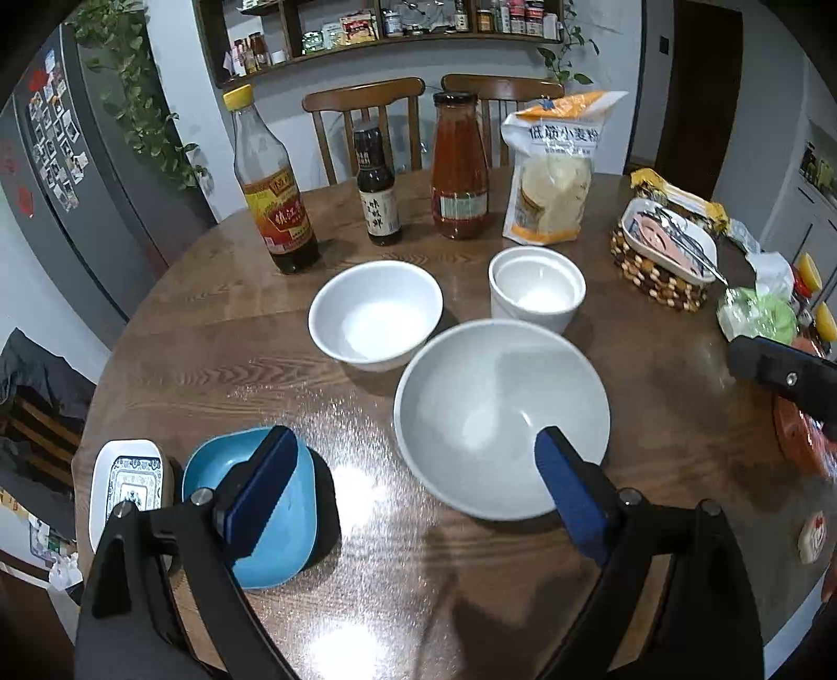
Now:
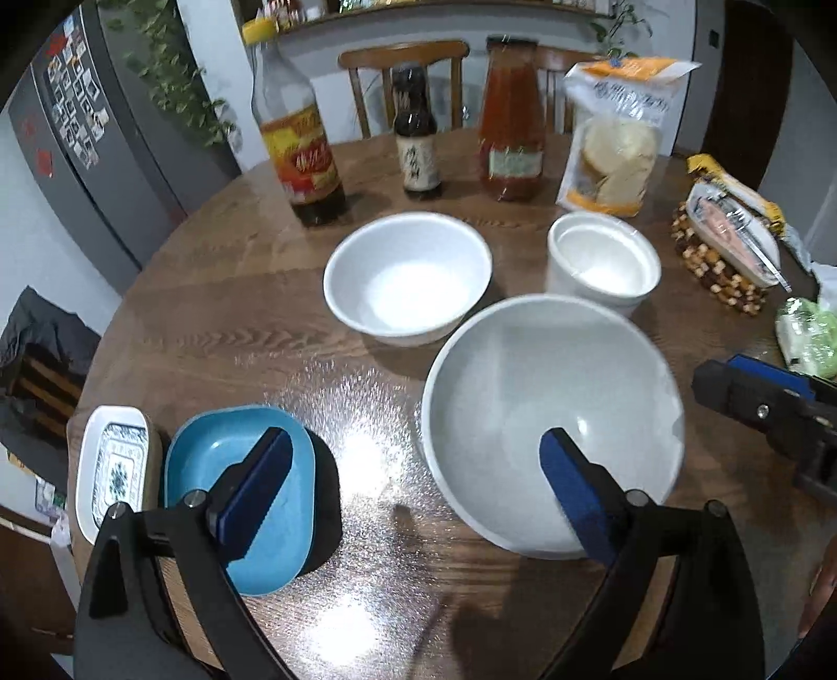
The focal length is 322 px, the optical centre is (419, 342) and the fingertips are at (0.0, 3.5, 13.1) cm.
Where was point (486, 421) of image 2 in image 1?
[448, 425]
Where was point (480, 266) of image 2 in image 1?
[433, 301]
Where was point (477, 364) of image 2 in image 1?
[436, 380]
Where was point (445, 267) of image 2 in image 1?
[405, 303]
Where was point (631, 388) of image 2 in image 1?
[566, 389]
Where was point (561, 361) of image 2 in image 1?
[505, 372]
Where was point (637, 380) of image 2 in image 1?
[570, 381]
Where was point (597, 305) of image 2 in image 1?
[532, 324]
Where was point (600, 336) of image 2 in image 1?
[536, 349]
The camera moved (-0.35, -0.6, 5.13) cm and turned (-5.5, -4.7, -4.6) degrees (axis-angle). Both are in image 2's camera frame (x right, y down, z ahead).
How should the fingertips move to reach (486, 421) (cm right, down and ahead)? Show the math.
In image 1: (448, 425)
Lens distortion: small
Without the rotation = (448, 425) rotated by (5.5, 4.7, 4.6) degrees = (469, 396)
Shift in y = 396 − 421 = -25 px
Pixels from centre = 396 − 342 = 54 px
Depth = (focal length × move down − pixels from centre × move ahead) ÷ shift = (322 × (-0.6) − 54 × 5.13) ÷ (-25) = (-193.2 − 277.02) ÷ (-25) = -470.22 ÷ (-25) = 18.8 cm
Right of the camera ≈ 4.0 cm
Down from the camera ≈ 4.8 cm
From the fingertips = (right, down, depth) − fingertips = (4.0, 4.8, 18.8) − (0.0, 3.5, 13.1) = (4.0, 1.3, 5.7) cm
Is that point where the fingertips would close? no
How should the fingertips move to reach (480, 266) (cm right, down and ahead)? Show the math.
In image 1: (433, 301)
Lens distortion: too large to triangulate
Depth by eye ≈ 21.6 cm
Right of the camera ≈ 4.2 cm
Down from the camera ≈ -5.3 cm
From the fingertips = (right, down, depth) − fingertips = (4.2, -5.3, 21.6) − (0.0, 3.5, 13.1) = (4.2, -8.8, 8.5) cm
Is that point where the fingertips would close? no
